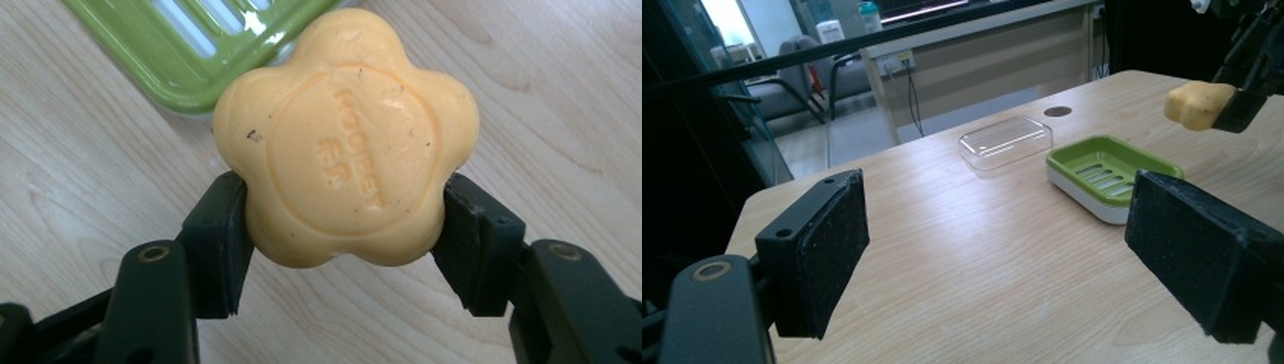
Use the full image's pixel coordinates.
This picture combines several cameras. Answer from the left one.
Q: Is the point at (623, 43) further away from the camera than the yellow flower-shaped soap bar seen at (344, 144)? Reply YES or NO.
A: YES
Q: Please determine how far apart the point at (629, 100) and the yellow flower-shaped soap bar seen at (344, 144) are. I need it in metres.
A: Best guess: 0.199 m.
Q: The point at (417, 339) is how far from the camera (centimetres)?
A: 18.0 cm.
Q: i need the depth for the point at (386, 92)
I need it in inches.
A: Roughly 2.5 in from the viewpoint.
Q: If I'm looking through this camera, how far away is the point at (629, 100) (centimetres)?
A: The depth is 17.7 cm.
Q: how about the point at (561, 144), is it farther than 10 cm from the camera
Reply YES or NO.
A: YES
